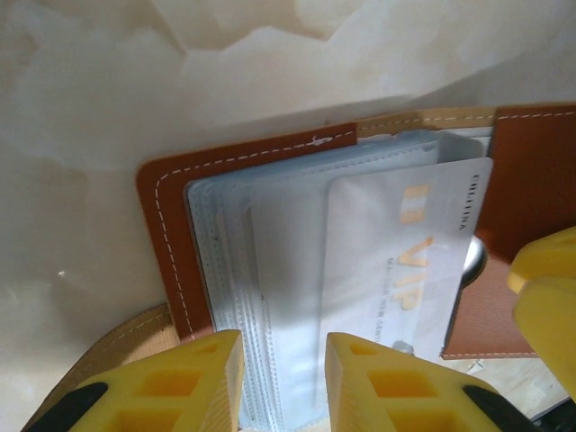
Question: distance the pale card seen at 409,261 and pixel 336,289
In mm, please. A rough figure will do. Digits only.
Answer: 25

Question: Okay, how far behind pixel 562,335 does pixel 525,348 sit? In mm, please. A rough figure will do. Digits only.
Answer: 59

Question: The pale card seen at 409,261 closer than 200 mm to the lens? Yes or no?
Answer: Yes.

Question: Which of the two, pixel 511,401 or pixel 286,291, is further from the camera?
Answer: pixel 511,401

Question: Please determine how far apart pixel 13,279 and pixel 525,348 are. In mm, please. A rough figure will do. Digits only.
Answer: 177

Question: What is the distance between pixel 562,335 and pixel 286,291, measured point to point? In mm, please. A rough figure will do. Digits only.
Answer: 68

